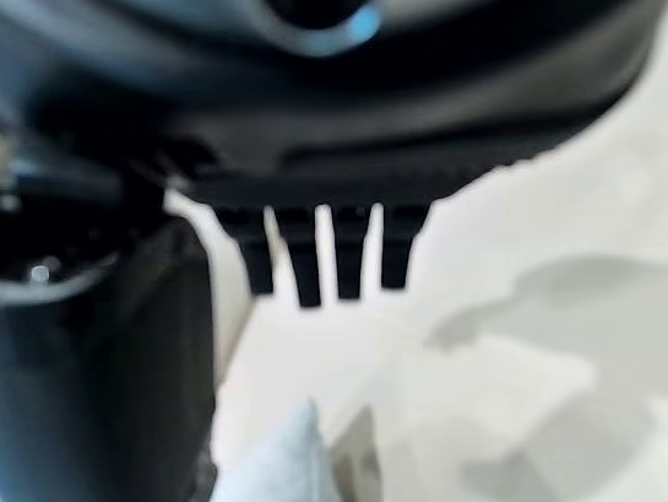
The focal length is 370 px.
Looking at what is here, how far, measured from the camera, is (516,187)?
25.6cm

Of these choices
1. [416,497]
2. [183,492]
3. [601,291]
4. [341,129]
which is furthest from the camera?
[416,497]

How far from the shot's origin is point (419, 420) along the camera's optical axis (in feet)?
0.841

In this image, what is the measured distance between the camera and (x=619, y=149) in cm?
21.1

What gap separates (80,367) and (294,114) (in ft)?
0.158

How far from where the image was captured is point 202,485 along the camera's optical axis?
0.292 feet

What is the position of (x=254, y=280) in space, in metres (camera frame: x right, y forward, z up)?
(-0.028, 0.128, -0.010)

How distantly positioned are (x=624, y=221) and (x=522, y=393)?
110 mm

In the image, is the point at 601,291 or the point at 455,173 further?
the point at 601,291

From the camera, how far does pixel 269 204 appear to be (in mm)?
84

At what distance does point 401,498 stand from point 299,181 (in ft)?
0.861

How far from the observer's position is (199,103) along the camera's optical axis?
0.050 metres

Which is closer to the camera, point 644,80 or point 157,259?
point 157,259

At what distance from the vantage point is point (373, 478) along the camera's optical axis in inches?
10.73

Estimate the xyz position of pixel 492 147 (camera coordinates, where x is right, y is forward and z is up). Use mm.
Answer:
(26, 62, 17)

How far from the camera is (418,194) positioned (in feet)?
0.271

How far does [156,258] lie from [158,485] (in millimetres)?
46

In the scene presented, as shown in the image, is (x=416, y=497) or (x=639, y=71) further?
(x=416, y=497)

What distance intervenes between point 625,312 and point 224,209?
0.201 metres

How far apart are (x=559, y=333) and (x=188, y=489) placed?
0.203 metres

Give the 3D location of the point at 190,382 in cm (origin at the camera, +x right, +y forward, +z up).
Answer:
(-3.0, 7.7, -2.8)

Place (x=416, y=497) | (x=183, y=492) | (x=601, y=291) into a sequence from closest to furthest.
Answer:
1. (x=183, y=492)
2. (x=601, y=291)
3. (x=416, y=497)

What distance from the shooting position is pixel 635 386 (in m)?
0.171
